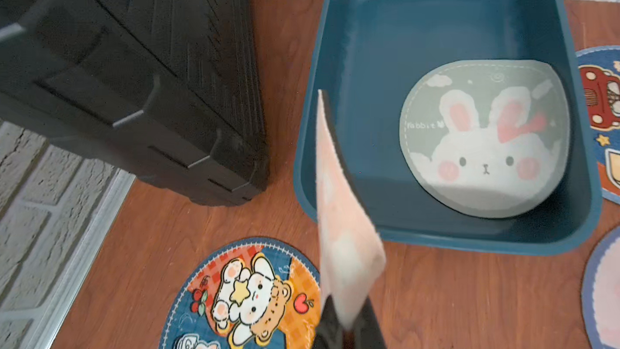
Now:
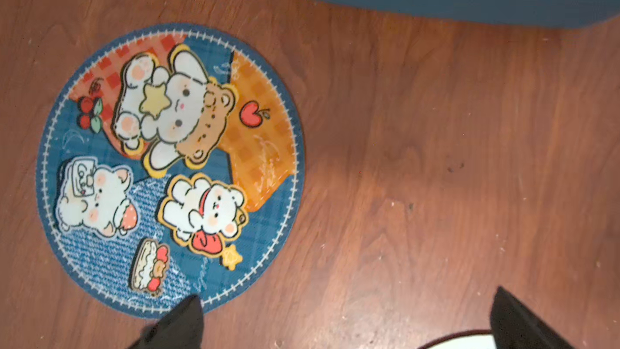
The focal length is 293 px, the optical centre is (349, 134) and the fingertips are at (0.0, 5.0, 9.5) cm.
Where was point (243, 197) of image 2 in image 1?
out of view
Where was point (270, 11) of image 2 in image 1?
[315, 228]
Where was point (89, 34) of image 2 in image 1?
[205, 244]
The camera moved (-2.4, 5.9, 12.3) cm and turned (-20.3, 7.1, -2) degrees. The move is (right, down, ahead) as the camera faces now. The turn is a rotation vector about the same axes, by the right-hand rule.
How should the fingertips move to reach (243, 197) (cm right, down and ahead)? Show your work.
In image 1: out of view, so can't triangulate
Depth ≈ 19.6 cm
Right of the camera ≈ -7.1 cm
Down from the camera ≈ 4.0 cm
From the fingertips = (right, down, depth) - fingertips = (-7.1, 4.0, 19.6) - (0.0, 5.0, 9.5) = (-7.1, -1.0, 10.1) cm
Between the fingers? no
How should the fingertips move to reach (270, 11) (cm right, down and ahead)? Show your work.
In image 1: (315, 228)
Lens distortion: small, but non-square pixels can throw off triangulation
Depth ≈ 20.6 cm
Right of the camera ≈ -5.6 cm
Down from the camera ≈ -8.1 cm
From the fingertips = (right, down, depth) - fingertips = (-5.6, -8.1, 20.6) - (0.0, 5.0, 9.5) = (-5.6, -13.1, 11.1) cm
Between the fingers? no
